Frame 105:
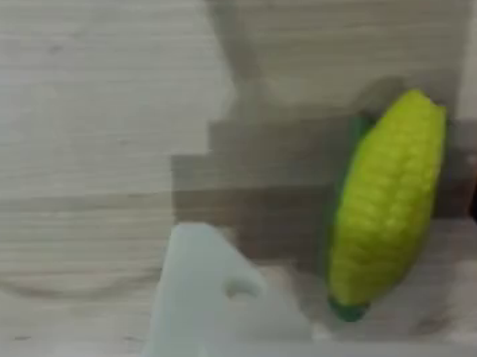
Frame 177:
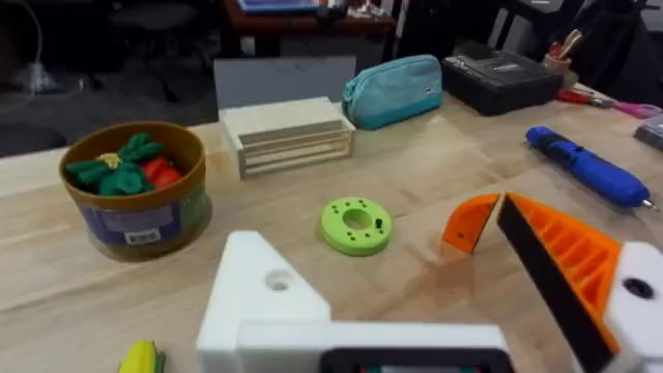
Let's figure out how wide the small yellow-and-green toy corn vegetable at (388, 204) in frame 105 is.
Approx. 3.3 centimeters.
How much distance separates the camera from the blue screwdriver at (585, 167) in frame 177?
Approx. 59.4 centimeters.
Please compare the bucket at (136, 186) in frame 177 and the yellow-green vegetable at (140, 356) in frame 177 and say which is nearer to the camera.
The yellow-green vegetable.
